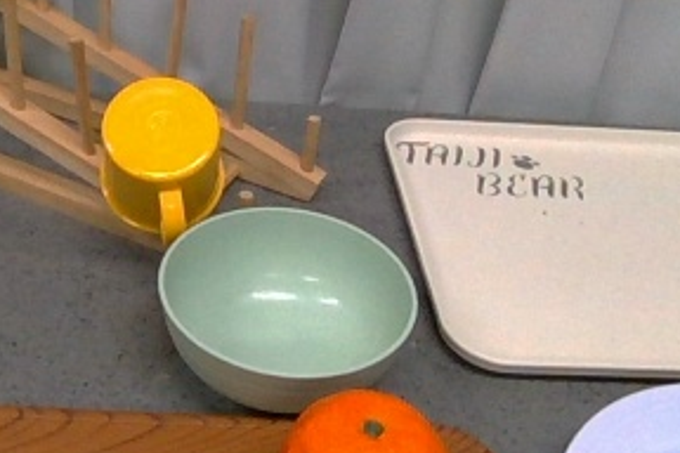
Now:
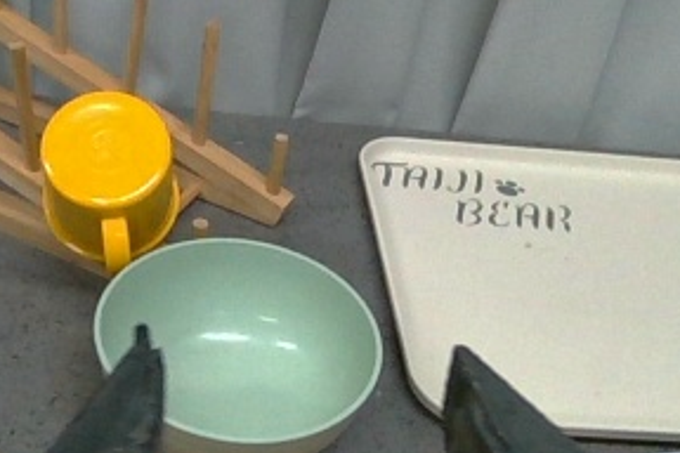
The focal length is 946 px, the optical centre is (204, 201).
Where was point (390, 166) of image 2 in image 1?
[414, 145]
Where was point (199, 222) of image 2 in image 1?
[245, 194]
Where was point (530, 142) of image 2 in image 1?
[543, 121]
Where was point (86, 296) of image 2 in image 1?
[141, 266]
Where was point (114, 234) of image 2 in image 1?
[170, 206]
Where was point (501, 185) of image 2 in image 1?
[517, 159]
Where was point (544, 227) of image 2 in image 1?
[559, 196]
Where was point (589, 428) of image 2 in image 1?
[606, 368]
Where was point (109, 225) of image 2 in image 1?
[166, 197]
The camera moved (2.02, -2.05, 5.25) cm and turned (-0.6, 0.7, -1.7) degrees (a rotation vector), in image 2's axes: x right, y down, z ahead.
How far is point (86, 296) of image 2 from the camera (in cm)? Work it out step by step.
Same point in image 1: (141, 266)
Lens distortion: small
With the camera's turn undone = (141, 266) rotated by (0.6, -0.7, 1.7) degrees = (128, 254)
Shift in x = 128 − 86 = 42 px
Pixels from centre = 128 − 204 = -76 px
Depth = (focal length × move right − pixels from centre × move ahead) ÷ shift = (946 × 2.02 − (-76) × 5.25) ÷ 42 = (1910.92 − (-399)) ÷ 42 = 2309.92 ÷ 42 = 55.0 cm
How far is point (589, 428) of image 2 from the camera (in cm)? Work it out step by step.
Same point in image 1: (606, 368)
Lens distortion: small
With the camera's turn undone = (606, 368) rotated by (0.6, -0.7, 1.7) degrees = (587, 369)
Shift in y = 369 − 428 = -59 px
Pixels from centre = 369 − 201 = 168 px
Depth = (focal length × move down − pixels from centre × move ahead) ÷ shift = (946 × (-2.05) − 168 × 5.25) ÷ (-59) = (-1939.3 − 882) ÷ (-59) = -2821.3 ÷ (-59) = 47.8 cm
